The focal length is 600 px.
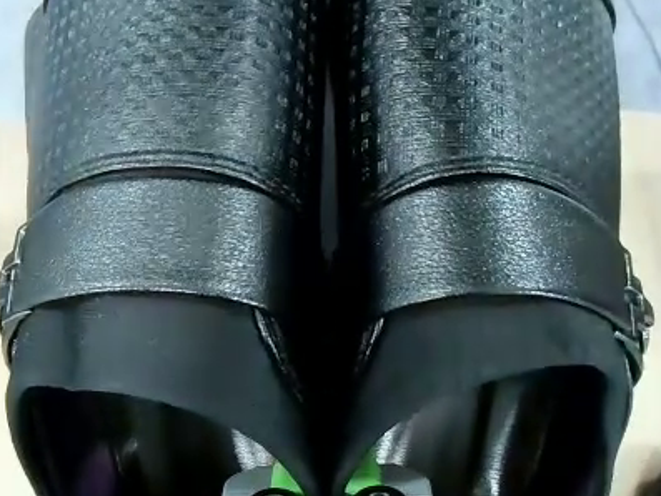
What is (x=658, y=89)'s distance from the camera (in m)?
1.263

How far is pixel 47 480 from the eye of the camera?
0.366 ft

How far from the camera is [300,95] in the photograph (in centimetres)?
12.7

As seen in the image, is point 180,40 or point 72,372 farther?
point 180,40

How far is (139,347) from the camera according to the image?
0.097 metres

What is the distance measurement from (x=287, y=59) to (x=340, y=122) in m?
0.019

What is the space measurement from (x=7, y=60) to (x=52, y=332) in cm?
127.3

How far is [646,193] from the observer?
1.229 ft

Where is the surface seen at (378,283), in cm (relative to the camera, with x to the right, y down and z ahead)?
(0.9, 0.7, 11.4)

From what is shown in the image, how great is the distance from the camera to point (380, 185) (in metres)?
0.121

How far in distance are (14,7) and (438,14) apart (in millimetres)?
1338

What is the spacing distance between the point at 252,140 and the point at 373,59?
0.033 m

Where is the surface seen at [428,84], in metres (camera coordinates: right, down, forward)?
(0.020, -0.033, 0.119)

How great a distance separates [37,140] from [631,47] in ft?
4.809

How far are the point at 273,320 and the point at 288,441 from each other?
2.2 centimetres

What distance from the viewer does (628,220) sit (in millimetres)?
371

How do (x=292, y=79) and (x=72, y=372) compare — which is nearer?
(x=72, y=372)

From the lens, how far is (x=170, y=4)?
4.61 inches

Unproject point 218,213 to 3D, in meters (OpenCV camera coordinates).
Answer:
(-0.020, -0.006, 0.109)

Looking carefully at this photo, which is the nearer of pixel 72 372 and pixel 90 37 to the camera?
pixel 72 372

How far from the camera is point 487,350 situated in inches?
3.92
